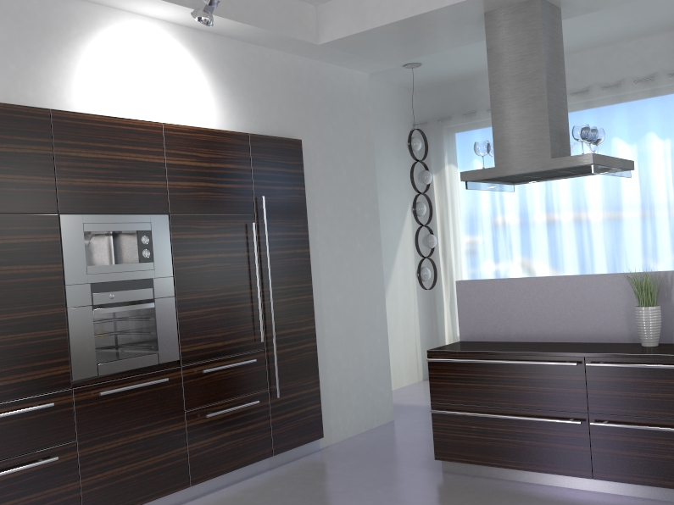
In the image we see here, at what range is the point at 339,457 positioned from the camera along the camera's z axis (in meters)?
5.76

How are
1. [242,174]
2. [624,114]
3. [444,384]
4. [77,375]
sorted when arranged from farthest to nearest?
1. [624,114]
2. [242,174]
3. [444,384]
4. [77,375]

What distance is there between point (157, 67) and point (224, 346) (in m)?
1.93

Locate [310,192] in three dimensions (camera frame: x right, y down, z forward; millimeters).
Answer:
(-215, -489, 6172)

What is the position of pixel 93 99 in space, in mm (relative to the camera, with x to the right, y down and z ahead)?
(-1480, -930, 4601)

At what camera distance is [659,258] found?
7495mm

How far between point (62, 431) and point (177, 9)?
270 cm

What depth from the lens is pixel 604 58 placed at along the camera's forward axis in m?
7.80

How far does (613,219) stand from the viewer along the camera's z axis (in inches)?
304

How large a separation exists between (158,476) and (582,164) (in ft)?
11.2

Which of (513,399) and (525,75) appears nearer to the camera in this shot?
(513,399)

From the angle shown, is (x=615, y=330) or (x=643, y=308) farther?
(x=615, y=330)

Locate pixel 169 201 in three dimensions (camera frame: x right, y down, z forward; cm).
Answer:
(-110, -33, 493)

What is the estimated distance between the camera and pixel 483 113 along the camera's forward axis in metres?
8.54

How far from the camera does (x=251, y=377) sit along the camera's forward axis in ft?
17.8

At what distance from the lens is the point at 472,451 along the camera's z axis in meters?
4.97

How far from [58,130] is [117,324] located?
119 centimetres

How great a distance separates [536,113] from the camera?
5.18 meters

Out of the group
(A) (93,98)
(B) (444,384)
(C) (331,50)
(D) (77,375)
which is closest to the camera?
(D) (77,375)

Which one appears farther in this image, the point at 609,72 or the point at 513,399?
the point at 609,72

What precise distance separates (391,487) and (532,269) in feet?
13.4

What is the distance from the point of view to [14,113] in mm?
4129

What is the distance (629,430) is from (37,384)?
3.37m
